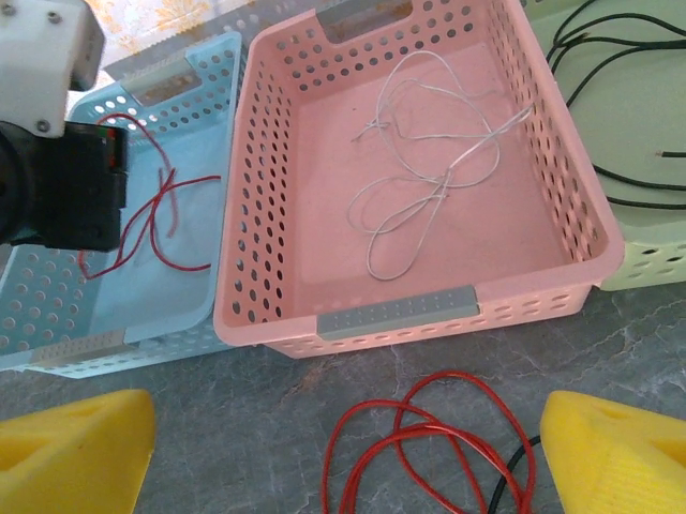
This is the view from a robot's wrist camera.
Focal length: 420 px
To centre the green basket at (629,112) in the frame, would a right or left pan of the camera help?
Right
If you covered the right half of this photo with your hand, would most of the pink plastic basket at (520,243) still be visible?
No
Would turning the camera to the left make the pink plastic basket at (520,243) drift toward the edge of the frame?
Yes
